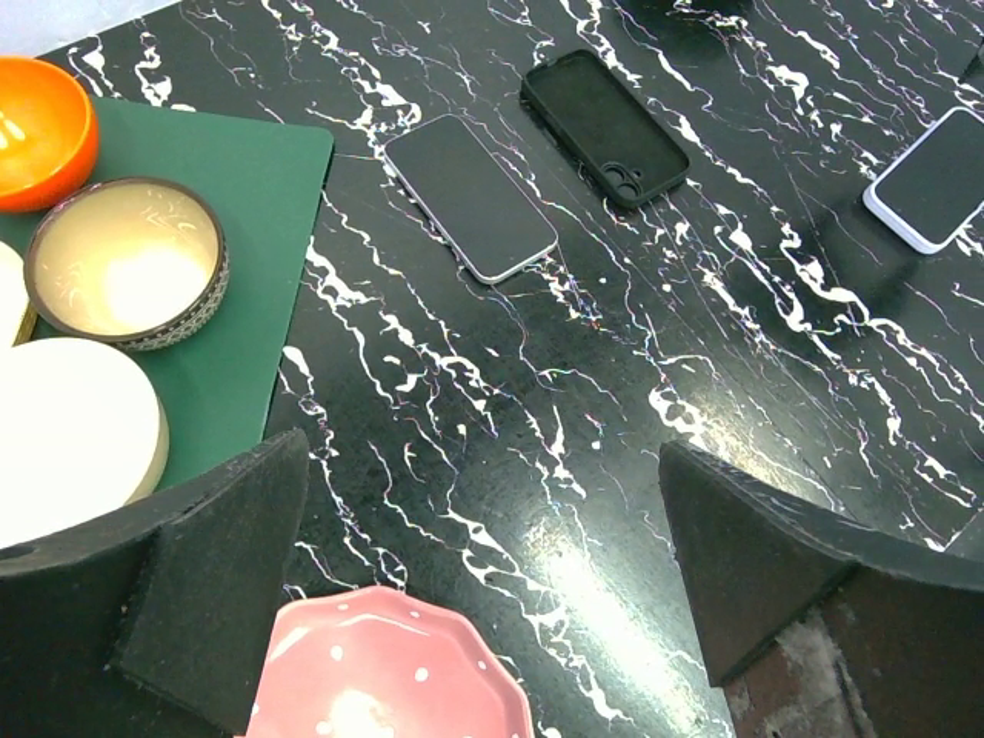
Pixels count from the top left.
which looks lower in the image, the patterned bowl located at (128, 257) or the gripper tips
the gripper tips
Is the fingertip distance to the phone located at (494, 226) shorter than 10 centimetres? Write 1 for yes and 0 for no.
0
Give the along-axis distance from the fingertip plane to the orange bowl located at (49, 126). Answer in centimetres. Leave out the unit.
31.6
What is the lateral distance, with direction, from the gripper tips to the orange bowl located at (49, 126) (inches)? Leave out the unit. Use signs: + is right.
-12.2
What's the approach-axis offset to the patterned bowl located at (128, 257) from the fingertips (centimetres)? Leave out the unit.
22.3
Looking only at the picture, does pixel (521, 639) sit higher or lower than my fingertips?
lower
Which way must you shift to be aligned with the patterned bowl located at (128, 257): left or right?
left
